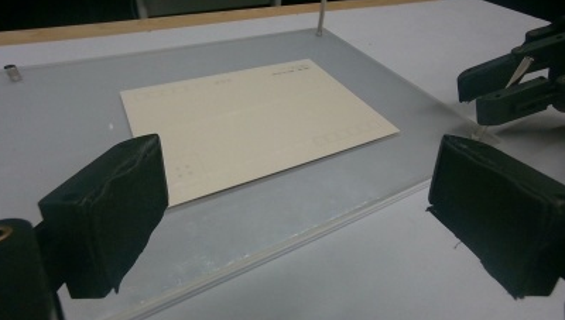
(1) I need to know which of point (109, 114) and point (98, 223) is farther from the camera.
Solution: Point (109, 114).
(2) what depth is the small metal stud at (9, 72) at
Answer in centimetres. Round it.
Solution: Around 25 centimeters.
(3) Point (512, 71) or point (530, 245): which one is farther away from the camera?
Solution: Point (512, 71).
